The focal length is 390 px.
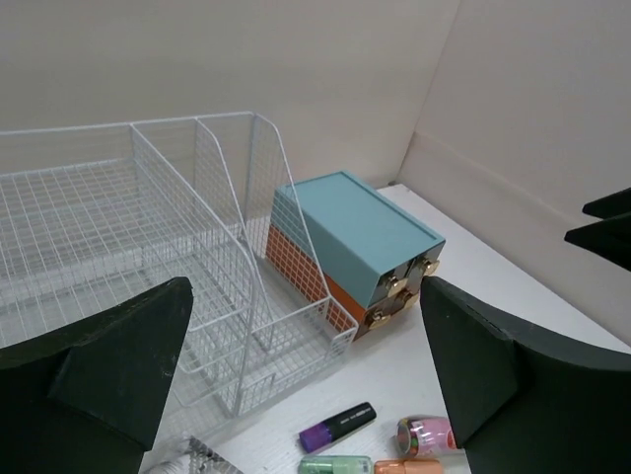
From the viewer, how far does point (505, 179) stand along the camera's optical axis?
2.758 feet

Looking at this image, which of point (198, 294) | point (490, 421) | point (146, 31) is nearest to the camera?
point (490, 421)

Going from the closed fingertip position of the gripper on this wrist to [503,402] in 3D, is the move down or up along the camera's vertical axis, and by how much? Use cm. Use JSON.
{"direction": "down", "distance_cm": 1.9}

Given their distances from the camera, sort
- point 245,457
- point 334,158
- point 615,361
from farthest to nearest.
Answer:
point 334,158 > point 245,457 > point 615,361

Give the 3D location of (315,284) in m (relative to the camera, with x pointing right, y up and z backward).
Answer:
(-0.005, -0.066, -0.607)

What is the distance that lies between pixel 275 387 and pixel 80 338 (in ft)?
1.50

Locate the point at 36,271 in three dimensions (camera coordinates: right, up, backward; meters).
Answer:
(-0.424, -0.043, -0.575)

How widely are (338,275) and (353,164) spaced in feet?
1.42

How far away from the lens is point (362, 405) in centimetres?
50.2

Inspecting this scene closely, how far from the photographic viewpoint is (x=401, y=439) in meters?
0.47

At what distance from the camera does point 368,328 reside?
23.39 inches

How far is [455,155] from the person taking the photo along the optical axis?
3.026ft

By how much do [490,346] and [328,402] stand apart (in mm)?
461

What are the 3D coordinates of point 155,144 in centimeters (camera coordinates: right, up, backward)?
(-24.8, 14.8, -58.3)

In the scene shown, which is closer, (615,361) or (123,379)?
(615,361)

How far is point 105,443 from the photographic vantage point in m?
0.09

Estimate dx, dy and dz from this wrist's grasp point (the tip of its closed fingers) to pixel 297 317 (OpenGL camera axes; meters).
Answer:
(-0.027, -0.102, -0.462)

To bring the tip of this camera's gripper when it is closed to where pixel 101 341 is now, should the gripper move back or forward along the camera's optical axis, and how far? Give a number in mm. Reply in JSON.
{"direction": "back", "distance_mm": 59}

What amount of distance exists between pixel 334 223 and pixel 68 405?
50.7cm

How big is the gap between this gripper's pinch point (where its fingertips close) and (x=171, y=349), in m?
0.05

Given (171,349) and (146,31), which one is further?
(146,31)

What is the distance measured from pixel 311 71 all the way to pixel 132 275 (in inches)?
18.21

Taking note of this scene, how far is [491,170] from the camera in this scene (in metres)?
0.86

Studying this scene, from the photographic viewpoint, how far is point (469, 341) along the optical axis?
0.336 ft

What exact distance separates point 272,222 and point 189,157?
0.17 meters

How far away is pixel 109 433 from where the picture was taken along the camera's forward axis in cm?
9.4

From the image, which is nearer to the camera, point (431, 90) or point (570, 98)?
point (570, 98)
